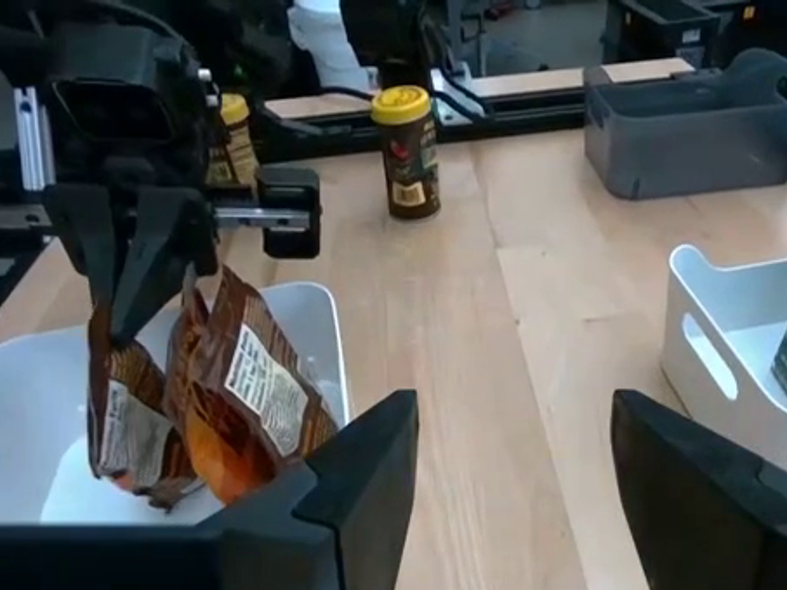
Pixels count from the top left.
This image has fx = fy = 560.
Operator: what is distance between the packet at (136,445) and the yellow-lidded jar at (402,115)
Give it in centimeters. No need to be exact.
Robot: 31cm.
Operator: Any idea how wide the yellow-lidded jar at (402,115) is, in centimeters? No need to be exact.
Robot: 5cm.
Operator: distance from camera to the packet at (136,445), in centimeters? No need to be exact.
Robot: 27cm.
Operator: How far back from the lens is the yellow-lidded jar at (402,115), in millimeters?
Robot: 450mm.
